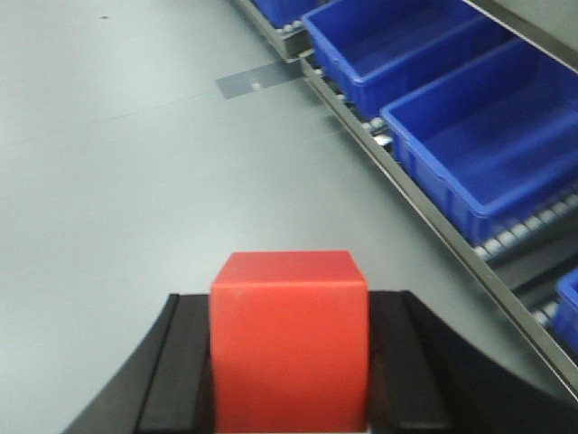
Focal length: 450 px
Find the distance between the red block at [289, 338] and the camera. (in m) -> 0.10 m
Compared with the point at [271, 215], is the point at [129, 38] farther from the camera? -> Yes
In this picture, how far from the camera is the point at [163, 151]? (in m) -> 1.42 m
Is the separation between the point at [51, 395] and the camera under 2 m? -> Yes
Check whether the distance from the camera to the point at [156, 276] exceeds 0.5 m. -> Yes
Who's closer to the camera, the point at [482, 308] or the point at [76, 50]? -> The point at [482, 308]
